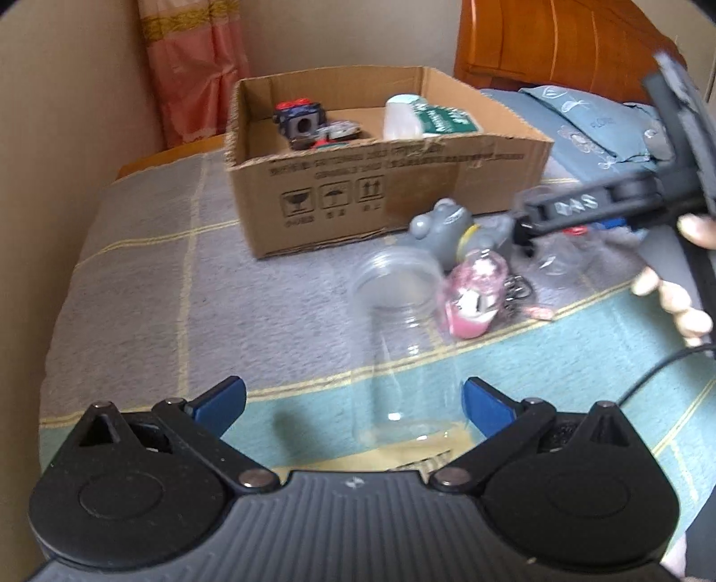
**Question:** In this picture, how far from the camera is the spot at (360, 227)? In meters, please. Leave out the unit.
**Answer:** 0.236

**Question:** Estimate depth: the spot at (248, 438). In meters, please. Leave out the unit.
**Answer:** 0.158

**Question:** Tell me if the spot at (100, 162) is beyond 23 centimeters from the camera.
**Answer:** yes

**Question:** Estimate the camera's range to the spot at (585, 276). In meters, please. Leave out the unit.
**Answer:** 0.229

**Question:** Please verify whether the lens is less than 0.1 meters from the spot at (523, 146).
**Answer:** no

